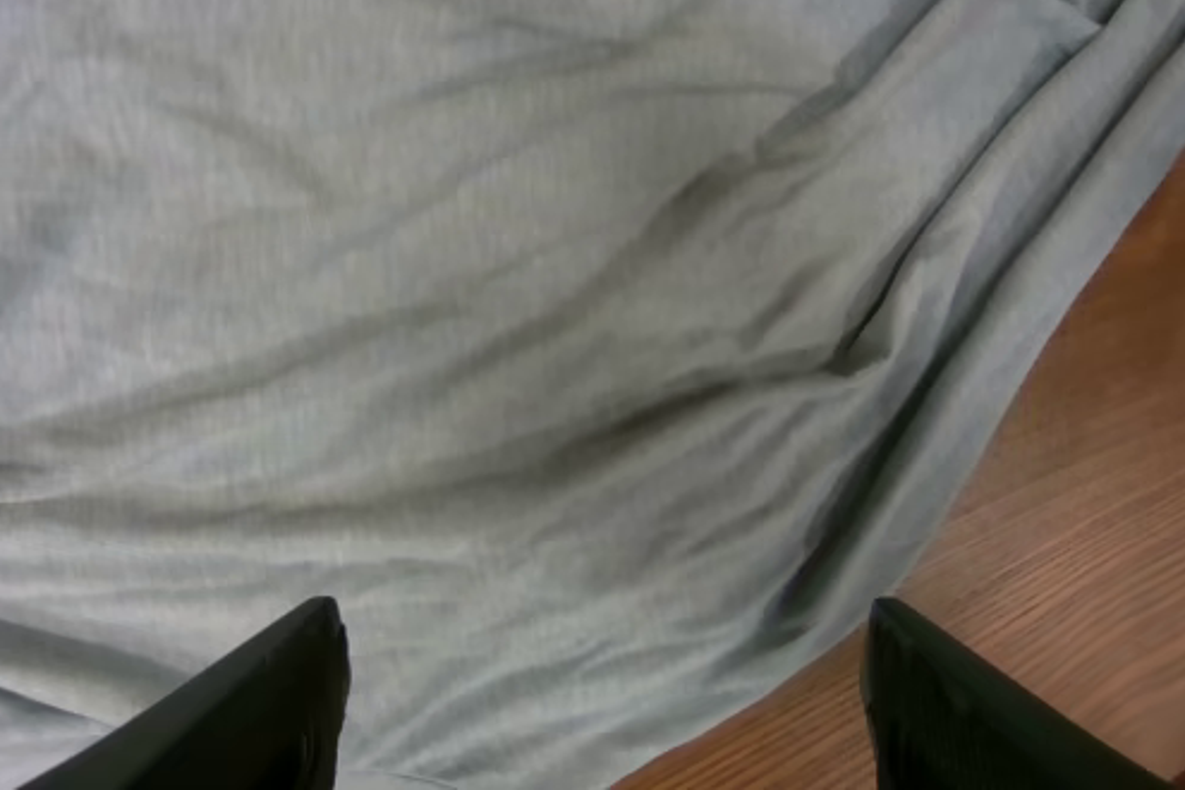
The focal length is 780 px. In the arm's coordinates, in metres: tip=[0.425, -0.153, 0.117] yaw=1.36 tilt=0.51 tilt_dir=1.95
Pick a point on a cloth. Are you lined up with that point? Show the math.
Cloth: at (463, 276)
Spot straight below the gripper: (407, 407)
Offset right in the picture ≈ 0.016 m
Offset up in the picture ≈ 0.034 m
Picture right, in the arm's axes = (cos(yaw), sin(yaw)) = (cos(1.36), sin(1.36)) = (0.209, 0.978)
Picture up, in the arm's axes = (-sin(yaw), cos(yaw)) = (-0.978, 0.209)
Move = offset right × picture right + offset up × picture up = 0.016 × (0.209, 0.978) + 0.034 × (-0.978, 0.209) = (-0.030, 0.023) m
New position = tip + move = (0.425, -0.153) + (-0.030, 0.023) = (0.395, -0.130) m
Length of the move = √((-0.030)² + 0.023²) = 0.038 m
Lined up (within 0.02 m)? 0.038 ≥ 0.02, so no
